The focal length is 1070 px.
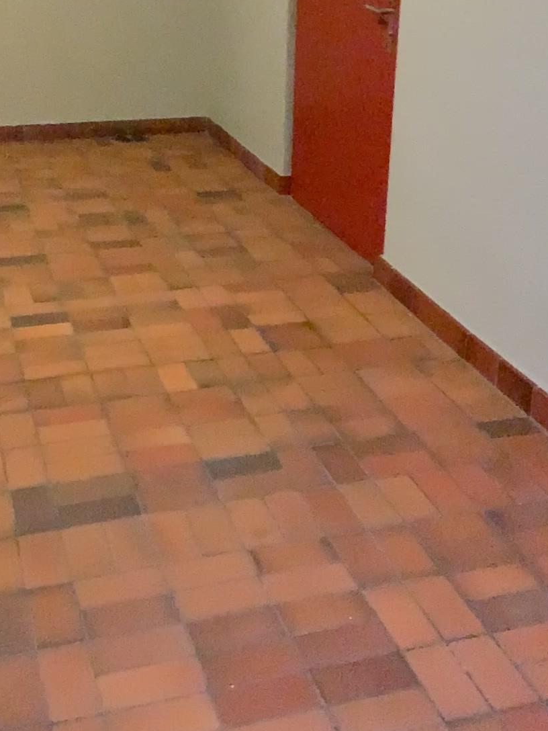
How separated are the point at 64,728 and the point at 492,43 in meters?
2.26

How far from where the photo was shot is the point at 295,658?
2.22 m

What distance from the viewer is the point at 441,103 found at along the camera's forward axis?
353 centimetres

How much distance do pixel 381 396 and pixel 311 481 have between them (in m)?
0.55

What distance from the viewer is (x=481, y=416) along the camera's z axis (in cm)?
319

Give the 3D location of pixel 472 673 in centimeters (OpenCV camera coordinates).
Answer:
(39, 61, 220)

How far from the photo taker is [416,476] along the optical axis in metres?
2.87

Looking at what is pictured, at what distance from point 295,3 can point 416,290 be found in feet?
5.22

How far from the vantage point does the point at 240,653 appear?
223 cm

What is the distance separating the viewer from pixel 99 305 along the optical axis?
12.6 feet

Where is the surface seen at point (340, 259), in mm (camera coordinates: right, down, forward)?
(274, -431, 4360)

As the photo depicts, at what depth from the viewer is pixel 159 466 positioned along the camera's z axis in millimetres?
2877

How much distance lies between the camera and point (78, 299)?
12.7 ft

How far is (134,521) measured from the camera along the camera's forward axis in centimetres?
264

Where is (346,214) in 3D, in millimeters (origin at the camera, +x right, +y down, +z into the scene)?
(305, -636, 4484)
